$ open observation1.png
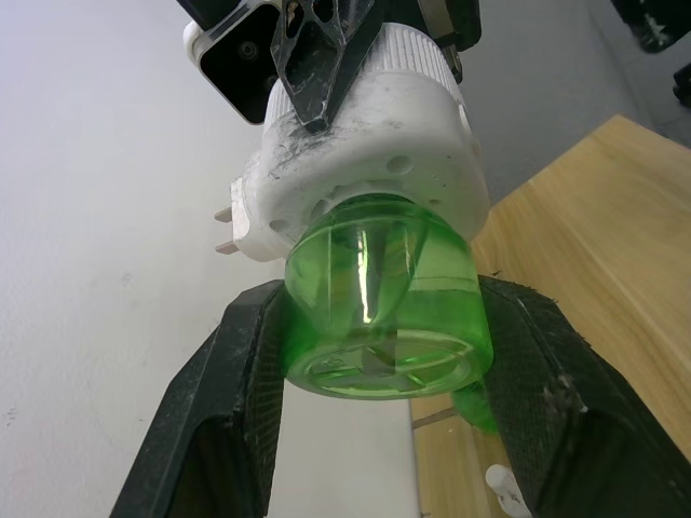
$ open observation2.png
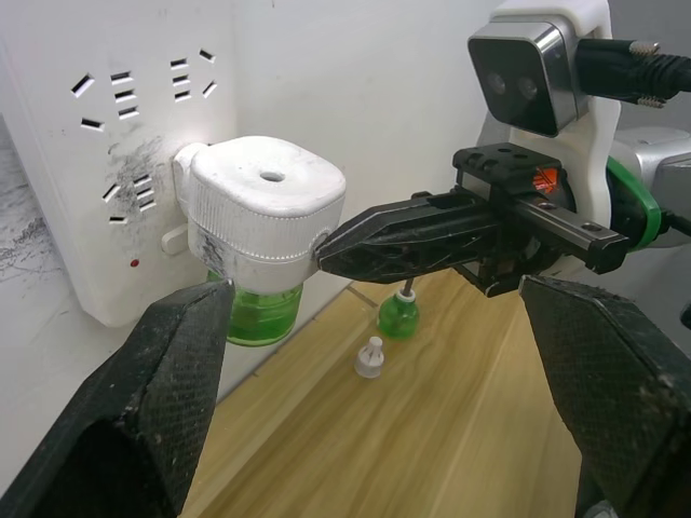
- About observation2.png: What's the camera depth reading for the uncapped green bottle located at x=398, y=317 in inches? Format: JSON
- {"answer_in": 17.0}
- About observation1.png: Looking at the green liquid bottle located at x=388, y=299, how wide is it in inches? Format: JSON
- {"answer_in": 1.5}
